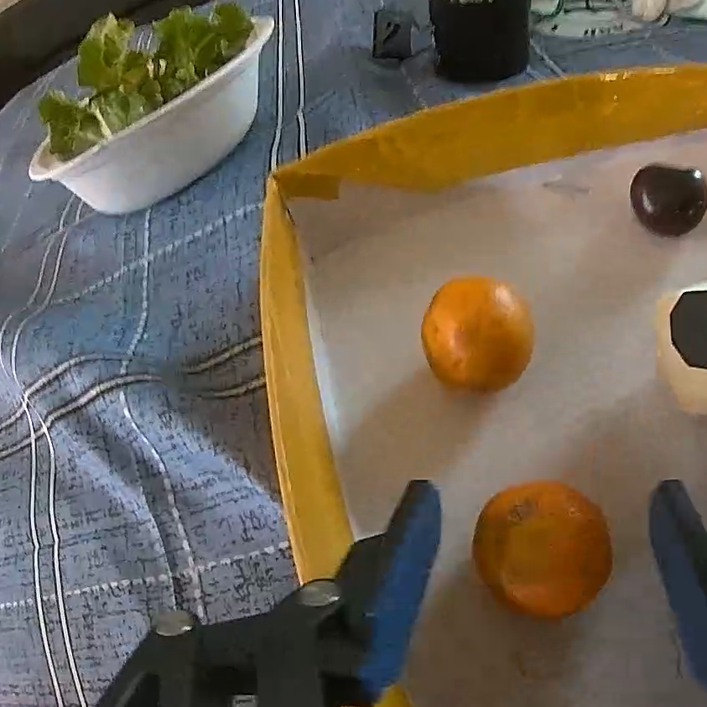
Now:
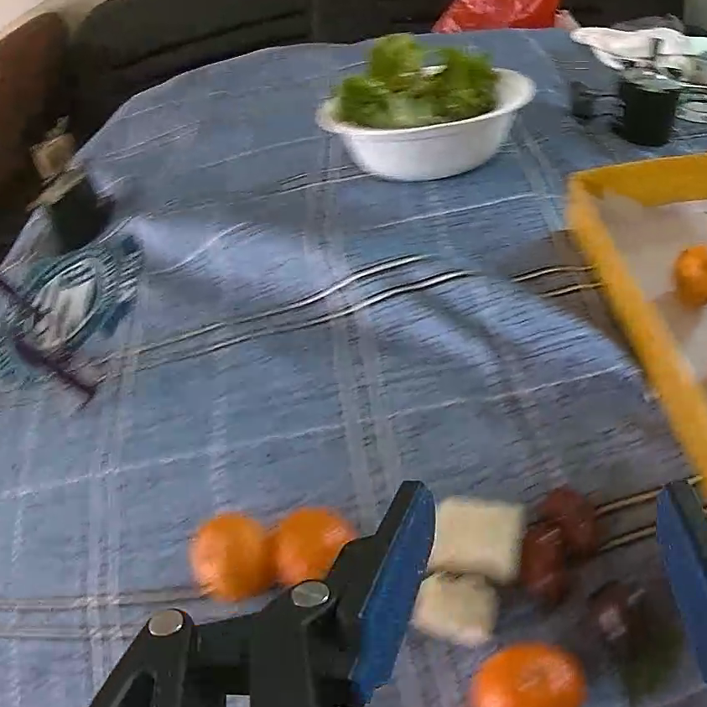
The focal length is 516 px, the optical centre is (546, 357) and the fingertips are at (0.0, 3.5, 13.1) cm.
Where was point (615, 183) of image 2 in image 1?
[360, 164]
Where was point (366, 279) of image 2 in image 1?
[39, 394]
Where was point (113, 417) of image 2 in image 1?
out of view
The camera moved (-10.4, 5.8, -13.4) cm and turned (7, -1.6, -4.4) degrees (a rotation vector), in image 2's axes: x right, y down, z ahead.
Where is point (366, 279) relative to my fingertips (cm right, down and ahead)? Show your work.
In image 1: (39, 394)
Lens distortion: too large to triangulate
Depth: about 26.6 cm
Right of the camera: about -9.7 cm
Down from the camera: about -4.2 cm
From the fingertips = (right, down, depth) - fingertips = (-9.7, -4.2, 26.6) - (0.0, 3.5, 13.1) = (-9.7, -7.7, 13.5) cm
Between the fingers? no
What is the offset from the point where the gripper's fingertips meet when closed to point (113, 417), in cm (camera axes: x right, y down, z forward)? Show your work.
In image 1: out of view, so can't triangulate
Depth: about 21.5 cm
Right of the camera: about -24.6 cm
Down from the camera: about 3.4 cm
From the fingertips = (right, down, depth) - fingertips = (-24.6, 3.4, 21.5) - (0.0, 3.5, 13.1) = (-24.6, -0.1, 8.4) cm
Between the fingers? no
